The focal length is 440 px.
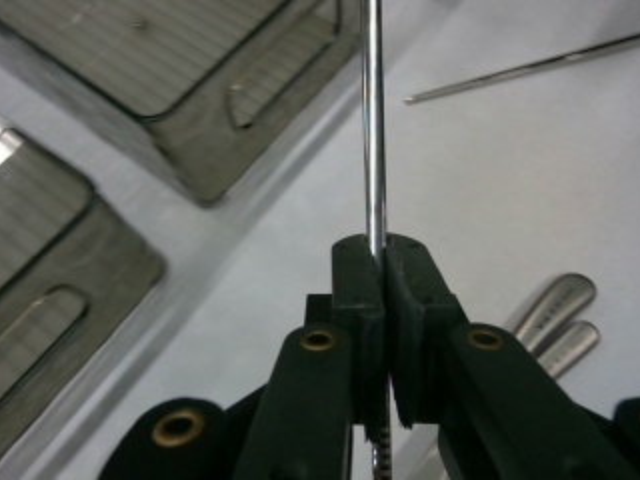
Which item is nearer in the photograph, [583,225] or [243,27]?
[583,225]

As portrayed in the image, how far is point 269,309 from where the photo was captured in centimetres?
21.3

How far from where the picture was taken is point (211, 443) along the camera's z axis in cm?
5.4

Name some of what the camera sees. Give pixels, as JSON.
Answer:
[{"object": "thin metal rod", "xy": [373, 121]}]

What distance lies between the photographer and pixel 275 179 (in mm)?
241

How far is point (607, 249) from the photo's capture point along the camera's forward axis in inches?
8.40

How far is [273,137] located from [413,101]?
0.283 ft

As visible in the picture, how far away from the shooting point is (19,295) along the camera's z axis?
14.7 cm

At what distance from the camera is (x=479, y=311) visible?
0.206 metres

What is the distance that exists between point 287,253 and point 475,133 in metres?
0.128

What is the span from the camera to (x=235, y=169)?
0.752ft

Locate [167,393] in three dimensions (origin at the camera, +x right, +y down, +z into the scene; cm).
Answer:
(-6.9, 7.0, 20.0)

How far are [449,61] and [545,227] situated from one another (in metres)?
0.120

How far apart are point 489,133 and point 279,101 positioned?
120 millimetres

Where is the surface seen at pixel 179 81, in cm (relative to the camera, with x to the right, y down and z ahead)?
(-8.6, -9.7, 26.9)

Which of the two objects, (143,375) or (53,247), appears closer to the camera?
(53,247)

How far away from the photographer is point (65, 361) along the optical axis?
19.0cm

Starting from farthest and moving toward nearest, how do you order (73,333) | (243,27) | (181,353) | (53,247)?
(243,27) > (181,353) > (73,333) > (53,247)
